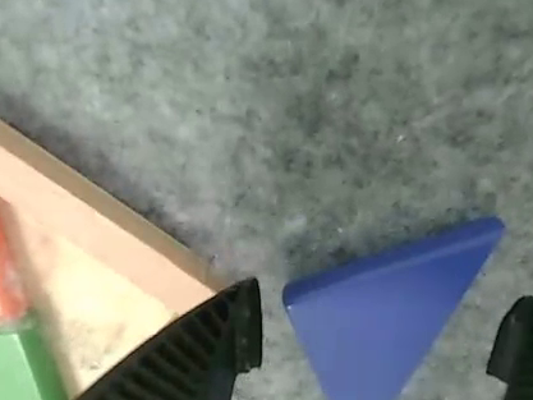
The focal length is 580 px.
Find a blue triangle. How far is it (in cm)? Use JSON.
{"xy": [370, 316], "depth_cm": 12.6}
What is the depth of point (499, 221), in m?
0.12
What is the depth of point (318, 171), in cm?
12.0
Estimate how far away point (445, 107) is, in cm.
11.4
